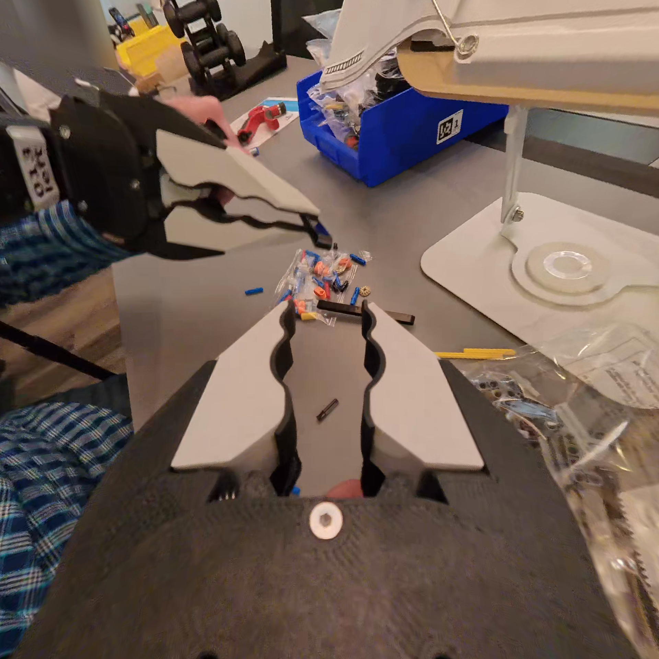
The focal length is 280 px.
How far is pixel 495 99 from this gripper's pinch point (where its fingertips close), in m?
0.164

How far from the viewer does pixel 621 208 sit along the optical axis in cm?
28.5

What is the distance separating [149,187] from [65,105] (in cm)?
5.2

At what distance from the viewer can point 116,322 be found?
1546 mm

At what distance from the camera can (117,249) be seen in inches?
10.69

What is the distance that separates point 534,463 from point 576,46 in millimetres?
186

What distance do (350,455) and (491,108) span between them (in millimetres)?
508

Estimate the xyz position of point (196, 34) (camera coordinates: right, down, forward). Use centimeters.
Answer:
(-41.3, -91.9, 86.1)

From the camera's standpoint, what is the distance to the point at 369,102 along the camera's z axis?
35.7 centimetres

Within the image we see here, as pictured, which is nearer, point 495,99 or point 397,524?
point 397,524

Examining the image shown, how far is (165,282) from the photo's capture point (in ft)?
1.361

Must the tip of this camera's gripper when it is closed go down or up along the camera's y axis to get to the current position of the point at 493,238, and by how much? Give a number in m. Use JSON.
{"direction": "up", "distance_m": 0.085}

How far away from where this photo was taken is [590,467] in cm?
17.9

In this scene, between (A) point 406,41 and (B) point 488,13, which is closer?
(B) point 488,13

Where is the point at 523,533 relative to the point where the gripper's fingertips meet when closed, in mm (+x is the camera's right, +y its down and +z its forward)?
(36, 53, -101)

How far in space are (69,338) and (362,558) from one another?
213.2cm

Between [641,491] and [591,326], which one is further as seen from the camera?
[591,326]

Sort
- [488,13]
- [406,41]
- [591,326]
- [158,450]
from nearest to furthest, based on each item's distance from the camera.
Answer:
[158,450]
[488,13]
[406,41]
[591,326]

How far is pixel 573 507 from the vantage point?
0.560 ft

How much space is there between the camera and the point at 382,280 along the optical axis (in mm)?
313

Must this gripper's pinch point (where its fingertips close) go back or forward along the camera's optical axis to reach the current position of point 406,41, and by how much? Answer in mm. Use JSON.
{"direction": "forward", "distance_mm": 46}

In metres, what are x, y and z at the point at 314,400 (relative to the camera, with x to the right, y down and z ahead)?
(-0.014, 0.066, 0.256)

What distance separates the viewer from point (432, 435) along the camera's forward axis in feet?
0.226

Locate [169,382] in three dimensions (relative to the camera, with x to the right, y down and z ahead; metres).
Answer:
(-0.180, 0.060, 0.310)

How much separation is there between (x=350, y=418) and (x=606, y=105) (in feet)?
0.807

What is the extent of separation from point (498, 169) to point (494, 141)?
70mm

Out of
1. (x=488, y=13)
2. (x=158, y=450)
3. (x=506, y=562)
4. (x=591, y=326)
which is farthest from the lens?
(x=591, y=326)
